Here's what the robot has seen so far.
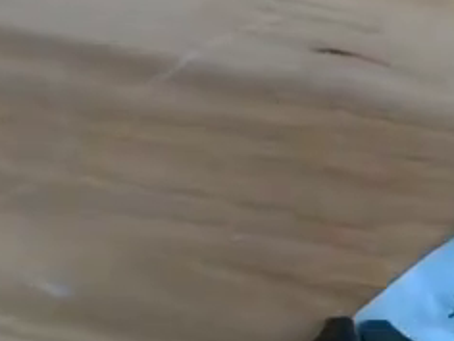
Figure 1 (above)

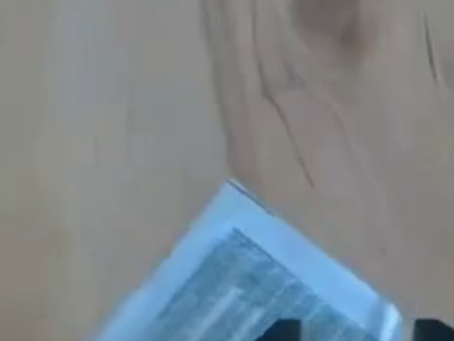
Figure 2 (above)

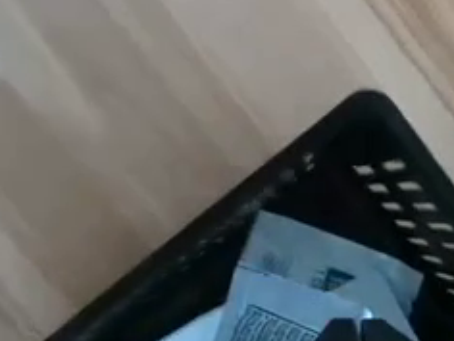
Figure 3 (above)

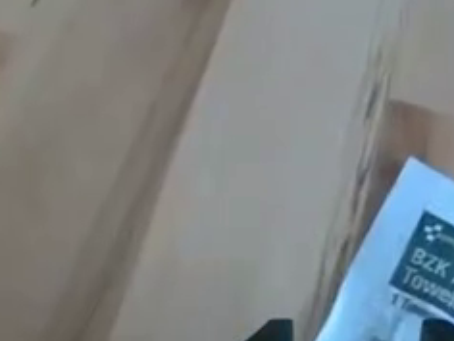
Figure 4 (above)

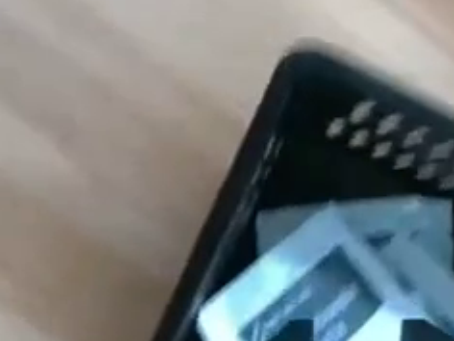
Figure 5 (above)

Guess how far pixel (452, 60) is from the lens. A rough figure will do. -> 17 centimeters
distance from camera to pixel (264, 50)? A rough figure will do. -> 17 centimeters
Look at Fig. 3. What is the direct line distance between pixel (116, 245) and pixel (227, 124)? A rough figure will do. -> 5 centimeters
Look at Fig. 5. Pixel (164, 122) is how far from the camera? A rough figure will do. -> 17 centimeters
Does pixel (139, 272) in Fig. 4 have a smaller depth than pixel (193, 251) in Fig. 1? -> no
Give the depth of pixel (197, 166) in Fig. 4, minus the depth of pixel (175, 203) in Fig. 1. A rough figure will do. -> 5 centimeters
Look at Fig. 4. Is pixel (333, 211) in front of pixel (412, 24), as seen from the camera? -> yes
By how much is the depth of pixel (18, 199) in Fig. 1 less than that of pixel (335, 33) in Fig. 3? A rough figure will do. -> 10 centimeters
